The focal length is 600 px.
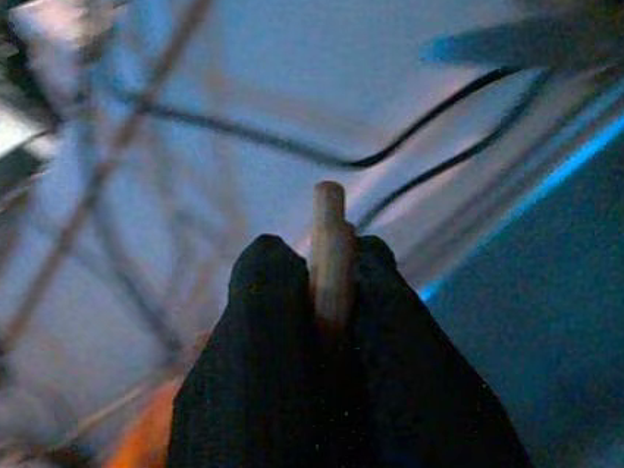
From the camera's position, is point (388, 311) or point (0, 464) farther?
point (0, 464)

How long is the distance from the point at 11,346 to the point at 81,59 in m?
0.357

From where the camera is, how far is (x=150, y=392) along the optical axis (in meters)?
0.588

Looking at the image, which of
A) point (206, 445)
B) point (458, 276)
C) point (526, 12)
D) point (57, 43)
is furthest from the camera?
point (57, 43)

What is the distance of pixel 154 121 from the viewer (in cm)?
42.4

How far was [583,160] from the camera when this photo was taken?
289mm

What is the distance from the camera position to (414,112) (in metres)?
0.380

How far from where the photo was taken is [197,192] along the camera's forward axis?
0.451 meters

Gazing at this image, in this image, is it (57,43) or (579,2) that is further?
(57,43)

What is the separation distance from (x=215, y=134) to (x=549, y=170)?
0.228 metres

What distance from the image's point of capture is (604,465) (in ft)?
1.147

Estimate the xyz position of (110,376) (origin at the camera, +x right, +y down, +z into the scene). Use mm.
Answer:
(-209, 148, 596)

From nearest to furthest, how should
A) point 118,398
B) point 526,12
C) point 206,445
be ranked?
point 206,445 → point 526,12 → point 118,398

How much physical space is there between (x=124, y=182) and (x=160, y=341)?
163mm

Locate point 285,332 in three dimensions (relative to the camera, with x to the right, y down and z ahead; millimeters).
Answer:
(-3, 12, 70)

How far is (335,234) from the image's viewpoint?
3.27 inches

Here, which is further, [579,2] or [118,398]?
[118,398]

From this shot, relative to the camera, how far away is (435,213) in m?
0.370

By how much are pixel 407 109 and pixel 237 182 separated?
13.8cm

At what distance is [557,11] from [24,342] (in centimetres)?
57.8

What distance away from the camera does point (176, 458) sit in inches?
2.43

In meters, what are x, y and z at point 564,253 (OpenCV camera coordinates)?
(0.129, 0.010, 0.311)

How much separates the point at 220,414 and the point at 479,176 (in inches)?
12.45
